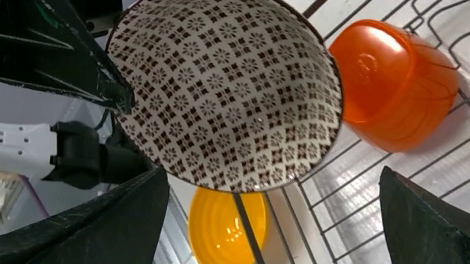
**From the camera's view, to reach the yellow bowl at 219,241, which way must the orange bowl at 399,81 travel horizontally?
(a) right
(b) left**
b

**Is the width of the orange bowl at 399,81 over 0.08 m?
(a) No
(b) Yes**
b

**Does the orange bowl at 399,81 have to move farther from or closer to the camera to get to the yellow bowl at 219,241?
(a) closer
(b) farther**
b

**In comparison with the patterned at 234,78, is the orange bowl at 399,81 positioned left or right in the photo?
(a) left
(b) right**
b

**If the robot picked up the yellow bowl at 219,241 and carried it over to the patterned, would it move up or down in the image?
(a) up
(b) down**
a

**compared to the yellow bowl at 219,241, is the patterned farther from or closer to the camera?
(a) closer
(b) farther**
a

